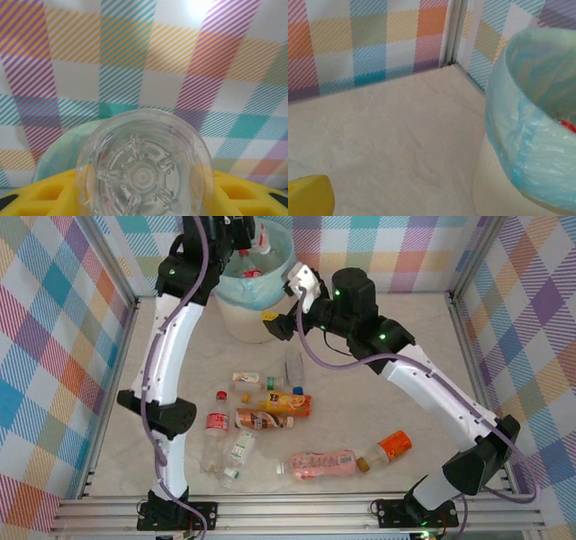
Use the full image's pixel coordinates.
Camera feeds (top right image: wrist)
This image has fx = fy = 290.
how far r the fingers from the bin located at <528, 146>
Give it in millimetres.
Answer: ~228 mm
